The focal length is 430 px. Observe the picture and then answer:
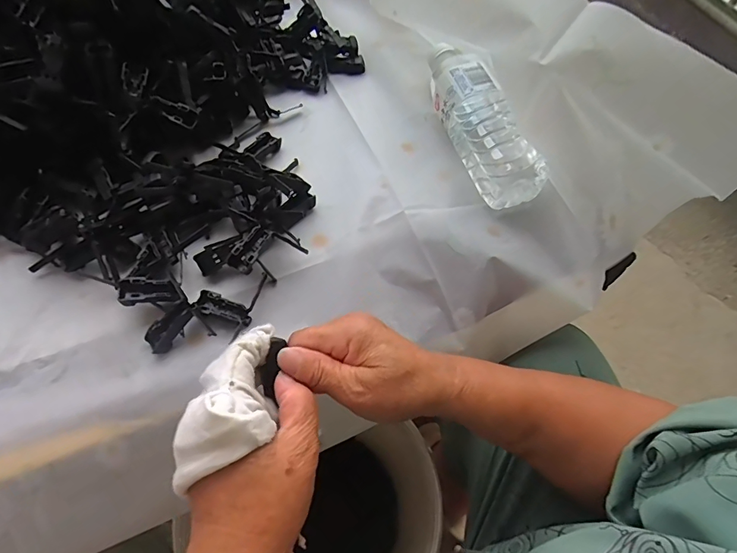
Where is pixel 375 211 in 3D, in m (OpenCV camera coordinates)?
(0.006, -0.059, 0.392)

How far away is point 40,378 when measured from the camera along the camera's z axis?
1.101ft

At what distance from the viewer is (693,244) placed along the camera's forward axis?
1048mm

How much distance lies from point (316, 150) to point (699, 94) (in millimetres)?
341

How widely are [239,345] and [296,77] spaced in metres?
0.366

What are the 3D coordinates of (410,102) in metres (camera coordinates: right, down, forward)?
(0.048, -0.197, 0.483)

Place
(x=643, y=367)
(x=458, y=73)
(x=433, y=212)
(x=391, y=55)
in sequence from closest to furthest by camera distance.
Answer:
(x=433, y=212)
(x=458, y=73)
(x=391, y=55)
(x=643, y=367)

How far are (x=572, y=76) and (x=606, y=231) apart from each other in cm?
12.1

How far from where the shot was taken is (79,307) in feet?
1.213

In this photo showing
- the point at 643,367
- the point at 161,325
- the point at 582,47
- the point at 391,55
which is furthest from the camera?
the point at 643,367

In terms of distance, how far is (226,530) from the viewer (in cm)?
20.9

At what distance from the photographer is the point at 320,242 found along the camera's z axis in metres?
0.396

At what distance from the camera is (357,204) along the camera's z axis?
404 millimetres

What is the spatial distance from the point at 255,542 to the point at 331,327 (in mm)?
122

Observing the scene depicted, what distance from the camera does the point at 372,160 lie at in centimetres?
42.4

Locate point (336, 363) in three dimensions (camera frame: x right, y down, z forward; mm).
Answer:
(-21, 55, 270)

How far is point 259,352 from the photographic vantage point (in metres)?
0.260

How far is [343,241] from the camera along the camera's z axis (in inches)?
15.30

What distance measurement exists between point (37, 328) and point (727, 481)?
0.494 metres

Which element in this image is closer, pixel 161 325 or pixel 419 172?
pixel 161 325

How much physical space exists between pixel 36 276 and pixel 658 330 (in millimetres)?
1081

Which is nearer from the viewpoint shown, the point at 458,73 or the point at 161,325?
the point at 161,325

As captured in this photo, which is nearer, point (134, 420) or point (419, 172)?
point (134, 420)
